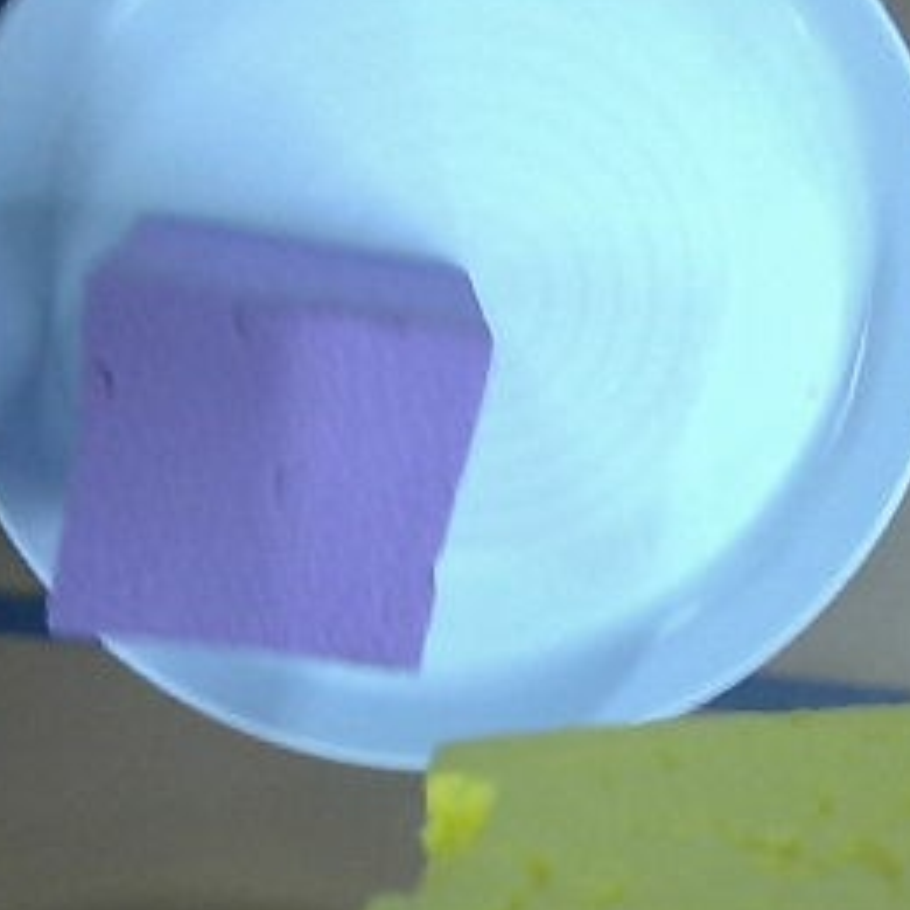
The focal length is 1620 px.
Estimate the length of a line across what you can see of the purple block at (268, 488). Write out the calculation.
Real size ≈ 7.8 cm
Edges: (250, 649), (298, 239)
Size in the image = √((298 − 250)² + (649 − 239)²) = 413 px
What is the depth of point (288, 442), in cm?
27.5
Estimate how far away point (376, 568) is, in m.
0.285
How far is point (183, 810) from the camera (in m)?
0.353
